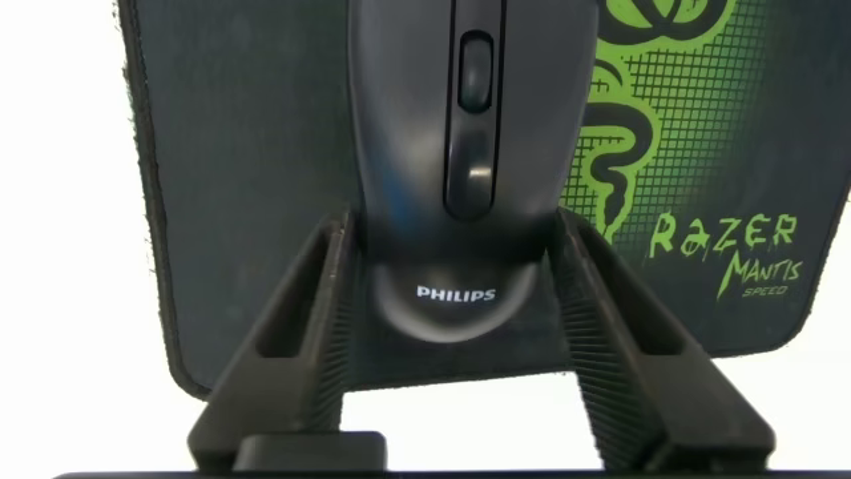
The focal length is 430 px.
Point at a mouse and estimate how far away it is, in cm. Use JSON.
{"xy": [471, 68], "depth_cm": 8.9}
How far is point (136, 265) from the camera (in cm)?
14.0
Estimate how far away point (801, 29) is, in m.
0.158
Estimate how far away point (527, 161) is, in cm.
9.8
